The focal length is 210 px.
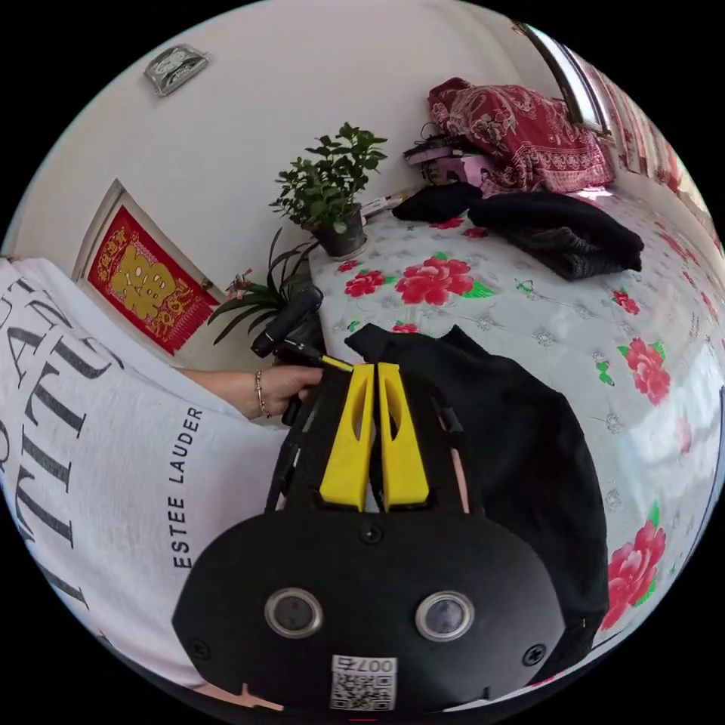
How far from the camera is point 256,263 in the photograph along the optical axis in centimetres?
121.0

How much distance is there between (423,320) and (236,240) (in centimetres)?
129.8

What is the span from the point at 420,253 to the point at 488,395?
569mm

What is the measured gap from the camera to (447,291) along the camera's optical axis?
1.726 ft

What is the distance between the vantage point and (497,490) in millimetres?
256

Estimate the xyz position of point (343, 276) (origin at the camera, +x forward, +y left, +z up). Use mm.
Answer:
(794, 81, 373)

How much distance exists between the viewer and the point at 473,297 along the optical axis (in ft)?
1.58

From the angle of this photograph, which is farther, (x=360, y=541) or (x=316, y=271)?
(x=316, y=271)

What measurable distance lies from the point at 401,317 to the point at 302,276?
72.0 centimetres

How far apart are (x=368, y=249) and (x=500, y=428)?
0.85 meters

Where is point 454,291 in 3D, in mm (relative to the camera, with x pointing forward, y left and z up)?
(518, -243, 212)

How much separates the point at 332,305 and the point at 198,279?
55.06 inches

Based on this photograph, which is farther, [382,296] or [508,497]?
[382,296]

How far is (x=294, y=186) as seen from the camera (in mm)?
596

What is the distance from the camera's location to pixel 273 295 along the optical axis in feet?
3.84

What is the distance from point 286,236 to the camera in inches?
44.56

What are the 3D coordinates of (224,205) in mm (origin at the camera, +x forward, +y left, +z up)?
(869, 827, 980)

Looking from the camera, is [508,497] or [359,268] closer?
[508,497]

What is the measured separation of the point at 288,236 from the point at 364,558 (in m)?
1.48

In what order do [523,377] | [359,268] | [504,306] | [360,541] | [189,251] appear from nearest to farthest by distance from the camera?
[360,541] → [523,377] → [504,306] → [359,268] → [189,251]

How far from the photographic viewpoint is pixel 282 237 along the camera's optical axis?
1.13 m

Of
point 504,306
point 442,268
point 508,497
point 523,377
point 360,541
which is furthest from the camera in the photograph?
point 442,268

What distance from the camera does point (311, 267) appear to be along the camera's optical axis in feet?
3.18
